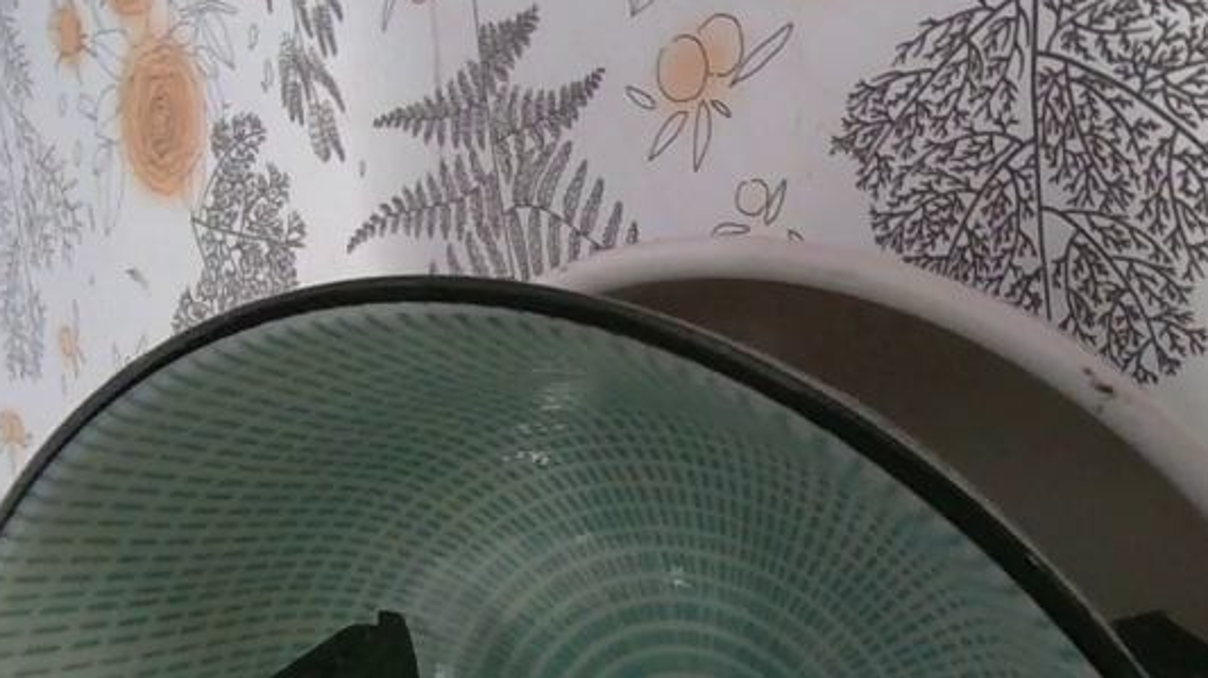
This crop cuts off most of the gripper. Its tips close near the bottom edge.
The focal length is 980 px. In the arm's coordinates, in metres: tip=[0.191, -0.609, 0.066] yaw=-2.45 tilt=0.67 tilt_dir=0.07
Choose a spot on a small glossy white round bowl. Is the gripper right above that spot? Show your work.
Small glossy white round bowl: pixel (1136, 511)
Spot straight below the gripper: (829, 619)
Offset right in the image ≈ 0.024 m
Offset up in the image ≈ 0.007 m
Image right, in the arm's axes = (cos(yaw), sin(yaw)) = (cos(-2.45), sin(-2.45)) = (-0.770, -0.638)
Image up, in the arm's axes = (-sin(yaw), cos(yaw)) = (0.638, -0.770)
Move = offset right · image right + offset up · image up = 0.024 · (-0.770, -0.638) + 0.007 · (0.638, -0.770) = (-0.014, -0.021) m
Target = tip + move = (0.191, -0.609) + (-0.014, -0.021) = (0.177, -0.630) m
Length of the move = √((-0.014)² + (-0.021)²) = 0.025 m
Lined up (within 0.02 m)? 0.025 ≥ 0.02, so no
